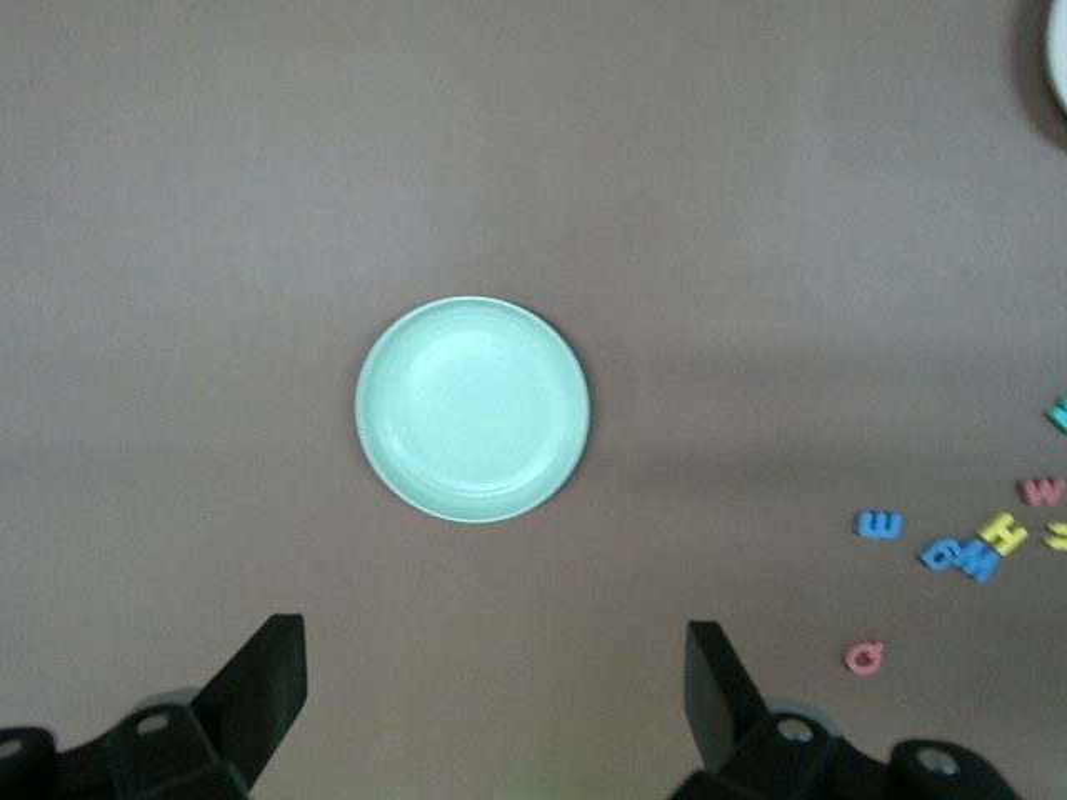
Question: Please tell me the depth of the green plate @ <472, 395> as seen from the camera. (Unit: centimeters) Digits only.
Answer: 57.9

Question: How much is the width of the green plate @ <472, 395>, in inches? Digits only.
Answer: 8.0

